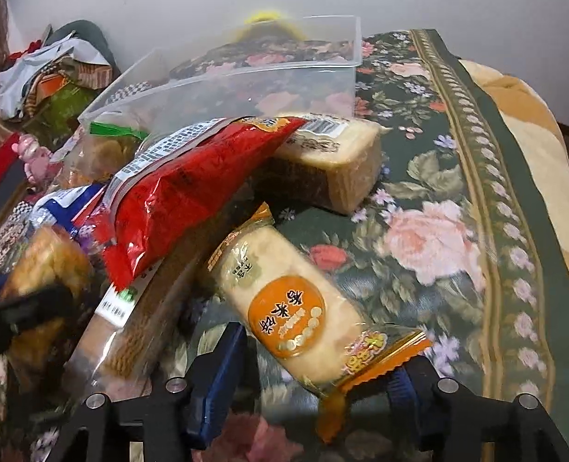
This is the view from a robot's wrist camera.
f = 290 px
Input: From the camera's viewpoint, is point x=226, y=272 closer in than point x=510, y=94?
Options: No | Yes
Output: Yes
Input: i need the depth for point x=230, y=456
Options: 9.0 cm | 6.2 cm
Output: 9.0 cm
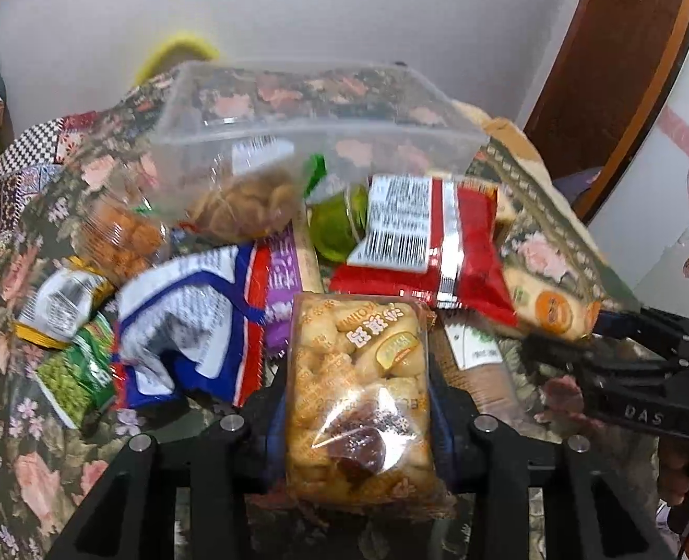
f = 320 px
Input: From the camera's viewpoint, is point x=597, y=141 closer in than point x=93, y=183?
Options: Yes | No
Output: No
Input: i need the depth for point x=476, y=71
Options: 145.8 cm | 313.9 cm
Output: 145.8 cm
